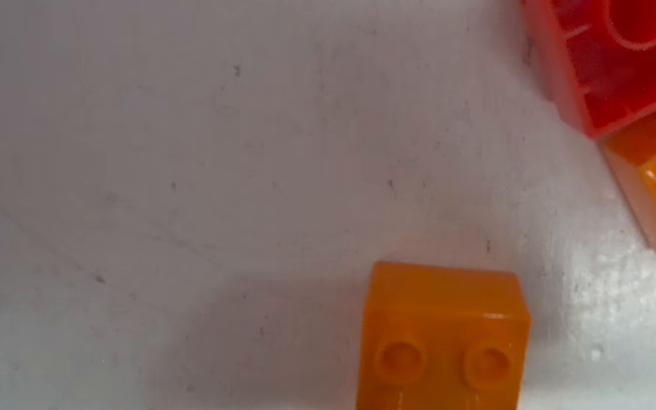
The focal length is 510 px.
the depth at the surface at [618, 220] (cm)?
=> 10.0 cm
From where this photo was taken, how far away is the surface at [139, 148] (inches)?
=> 4.6 in
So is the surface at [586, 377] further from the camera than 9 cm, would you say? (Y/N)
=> Y
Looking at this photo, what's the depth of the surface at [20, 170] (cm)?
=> 12.2 cm
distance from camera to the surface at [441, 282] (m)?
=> 0.104 m
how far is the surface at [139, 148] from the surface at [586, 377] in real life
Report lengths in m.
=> 0.108 m
